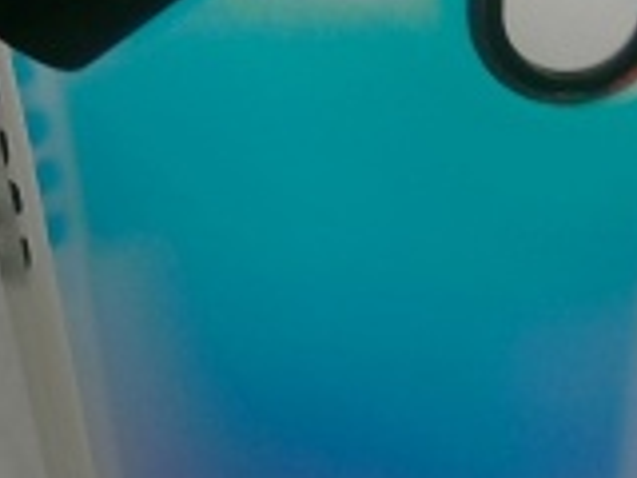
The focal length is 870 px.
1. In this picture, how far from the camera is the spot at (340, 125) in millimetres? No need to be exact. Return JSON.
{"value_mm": 91}
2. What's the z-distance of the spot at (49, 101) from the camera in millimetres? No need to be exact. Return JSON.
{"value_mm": 88}
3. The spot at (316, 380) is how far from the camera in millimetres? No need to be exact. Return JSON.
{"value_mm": 109}
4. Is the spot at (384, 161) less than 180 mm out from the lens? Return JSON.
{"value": true}
